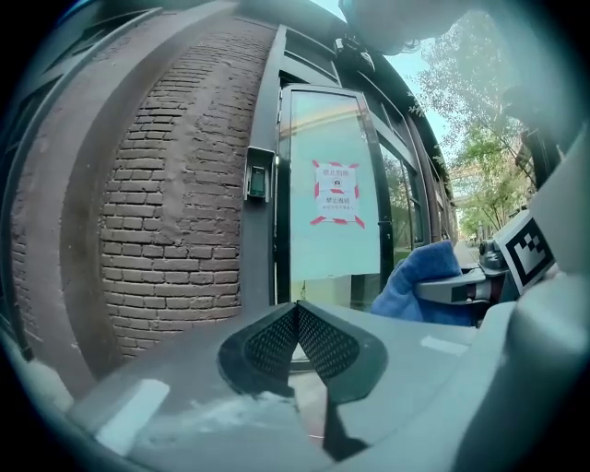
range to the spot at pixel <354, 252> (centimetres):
90.5
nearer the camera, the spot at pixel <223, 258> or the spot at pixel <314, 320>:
spot at pixel <314, 320>
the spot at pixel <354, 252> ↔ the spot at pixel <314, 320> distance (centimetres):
90.9
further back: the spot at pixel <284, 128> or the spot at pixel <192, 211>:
spot at pixel <284, 128>
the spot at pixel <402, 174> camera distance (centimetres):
210.9
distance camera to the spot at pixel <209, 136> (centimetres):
64.3
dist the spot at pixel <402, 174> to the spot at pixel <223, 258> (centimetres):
301.2
